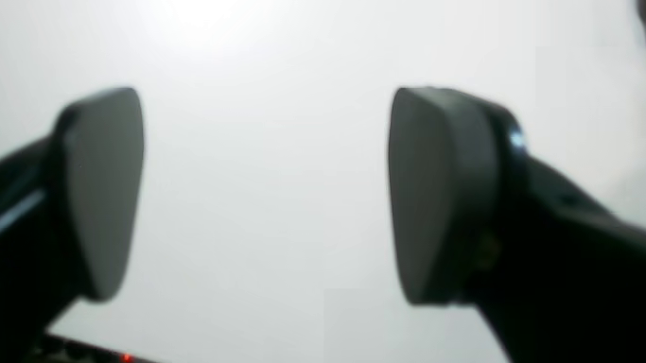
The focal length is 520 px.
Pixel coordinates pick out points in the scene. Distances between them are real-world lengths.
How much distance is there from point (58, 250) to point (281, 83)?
18.9 cm

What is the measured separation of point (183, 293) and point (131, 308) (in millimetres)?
24

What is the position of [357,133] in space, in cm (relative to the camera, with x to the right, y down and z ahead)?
(1.7, -2.5, 27.1)

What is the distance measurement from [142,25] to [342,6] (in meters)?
0.106

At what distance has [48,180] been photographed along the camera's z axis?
0.073m

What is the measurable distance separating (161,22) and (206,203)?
8.9 centimetres

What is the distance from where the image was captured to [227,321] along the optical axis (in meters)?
0.242

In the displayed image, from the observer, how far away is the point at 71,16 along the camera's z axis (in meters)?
0.217

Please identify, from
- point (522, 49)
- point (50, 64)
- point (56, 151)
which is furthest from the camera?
point (522, 49)

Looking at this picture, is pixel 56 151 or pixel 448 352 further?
pixel 448 352

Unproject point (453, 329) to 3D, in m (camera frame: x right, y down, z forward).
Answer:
(0.069, 0.080, 0.292)

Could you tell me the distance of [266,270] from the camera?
25.0cm

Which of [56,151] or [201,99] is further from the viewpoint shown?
[201,99]

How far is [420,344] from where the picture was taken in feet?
0.930

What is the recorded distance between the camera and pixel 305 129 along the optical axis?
26.0 cm

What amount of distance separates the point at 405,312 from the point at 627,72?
8.60 inches

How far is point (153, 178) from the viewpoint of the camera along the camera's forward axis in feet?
0.753

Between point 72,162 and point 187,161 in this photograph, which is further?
point 187,161

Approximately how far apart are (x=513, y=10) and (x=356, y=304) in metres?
0.198

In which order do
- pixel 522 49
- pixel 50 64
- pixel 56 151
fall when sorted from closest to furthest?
pixel 56 151, pixel 50 64, pixel 522 49

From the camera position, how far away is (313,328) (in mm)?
259

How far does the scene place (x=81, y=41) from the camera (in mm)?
218

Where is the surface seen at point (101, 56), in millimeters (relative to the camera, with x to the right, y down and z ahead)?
(-101, -57, 222)
